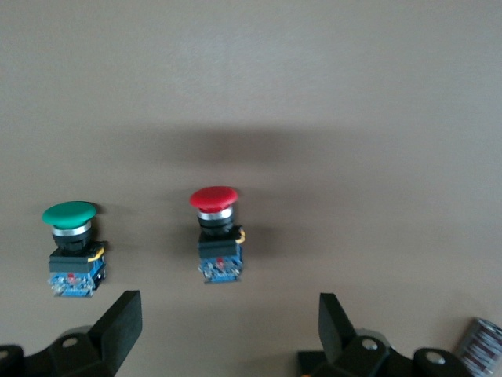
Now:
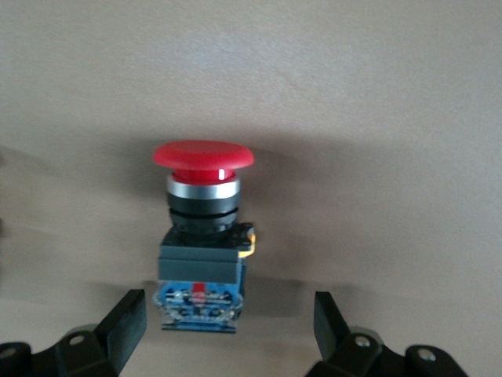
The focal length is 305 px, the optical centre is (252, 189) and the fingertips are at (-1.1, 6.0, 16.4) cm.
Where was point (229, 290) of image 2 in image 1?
[234, 259]
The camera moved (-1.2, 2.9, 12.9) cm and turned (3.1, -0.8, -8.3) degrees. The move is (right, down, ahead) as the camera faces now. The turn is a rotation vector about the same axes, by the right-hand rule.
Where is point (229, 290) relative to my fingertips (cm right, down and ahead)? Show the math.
Match in image 1: (234, 259)
Lens distortion: small
Corrected for the turn = (234, 259) rotated by (-3.1, 0.8, 8.3) degrees = (227, 273)
Disparity in y = 273 - 290 = -17 px
Pixels from centre = 273 - 189 = 84 px
Depth = (focal length * move down - pixels from centre * move ahead) / disparity = (305 * 2.9 - 84 * 12.9) / (-17) = (884.5 - 1083.6) / (-17) = -199.1 / (-17) = 11.7 cm
Right of the camera = (x - centre x) * depth / focal length = (229 - 252) * 11.7 / 305 = -0.9 cm
Down from the camera = (y - centre y) * depth / focal length = (290 - 189) * 11.7 / 305 = 3.9 cm
Offset = (right, down, depth) - fingertips = (-0.9, 3.9, 11.7) - (-1.1, 6.0, 16.4) = (0.2, -2.1, -4.7) cm
Between the fingers? no
